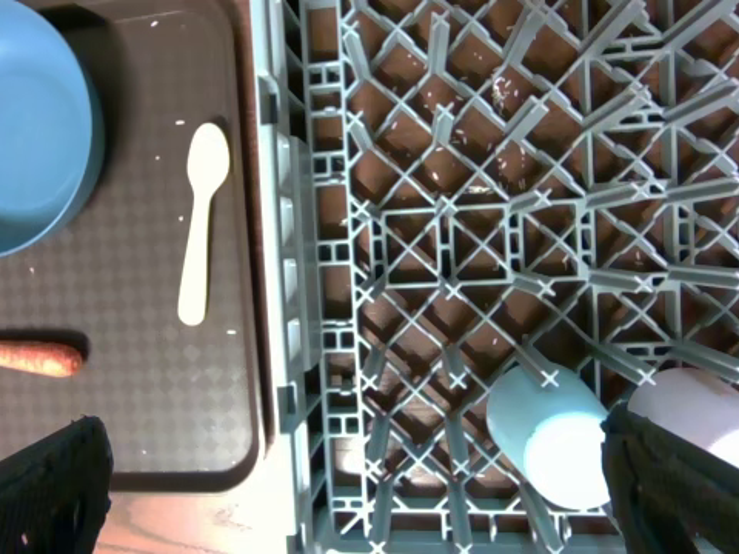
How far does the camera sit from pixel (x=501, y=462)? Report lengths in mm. Somewhere near 382 millimetres.
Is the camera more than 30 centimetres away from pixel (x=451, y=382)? yep
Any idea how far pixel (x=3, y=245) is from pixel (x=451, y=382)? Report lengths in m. I'd say 0.371 metres.
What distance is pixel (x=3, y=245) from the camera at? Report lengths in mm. Pixel (x=3, y=245) sits about 390 millimetres away.
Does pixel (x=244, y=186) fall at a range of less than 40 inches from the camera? yep
